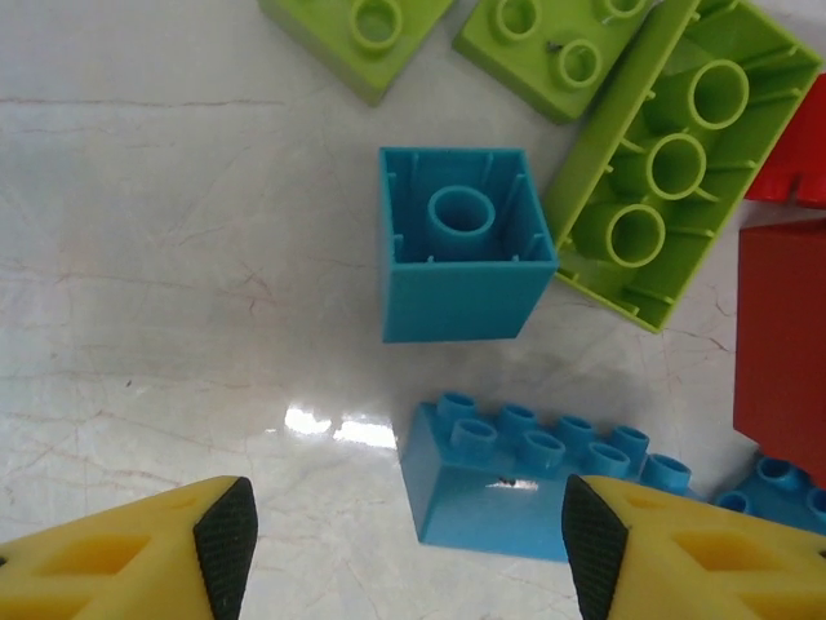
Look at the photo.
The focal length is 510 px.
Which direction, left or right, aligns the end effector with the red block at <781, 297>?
right
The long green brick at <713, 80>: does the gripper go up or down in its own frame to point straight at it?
up
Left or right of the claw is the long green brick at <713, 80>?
right
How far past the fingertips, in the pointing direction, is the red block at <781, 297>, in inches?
1.7 inches
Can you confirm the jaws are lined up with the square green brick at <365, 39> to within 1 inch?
no
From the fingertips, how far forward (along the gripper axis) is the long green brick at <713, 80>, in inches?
1.8 inches
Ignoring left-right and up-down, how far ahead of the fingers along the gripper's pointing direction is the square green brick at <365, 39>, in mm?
33 millimeters
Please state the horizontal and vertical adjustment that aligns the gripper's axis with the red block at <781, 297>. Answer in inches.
right: 3.6 inches / up: 0.9 inches
